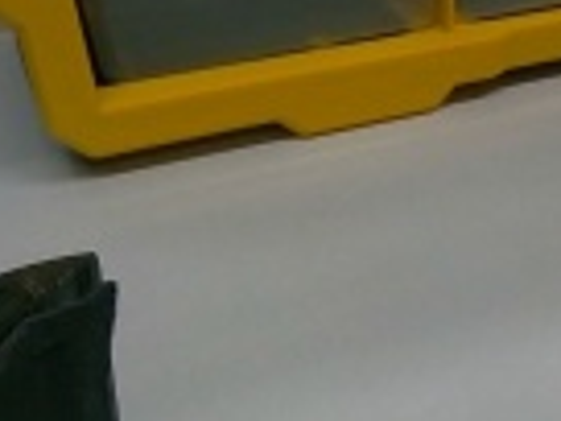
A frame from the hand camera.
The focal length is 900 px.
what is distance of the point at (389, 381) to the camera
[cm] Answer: 20.7 centimetres.
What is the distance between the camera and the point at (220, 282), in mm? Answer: 247 millimetres.
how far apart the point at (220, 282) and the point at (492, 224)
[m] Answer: 0.079 metres.
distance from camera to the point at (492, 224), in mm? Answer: 257 millimetres.
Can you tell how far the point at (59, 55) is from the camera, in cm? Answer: 28.1 centimetres.
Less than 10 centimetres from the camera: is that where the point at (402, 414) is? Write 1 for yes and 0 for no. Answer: 0
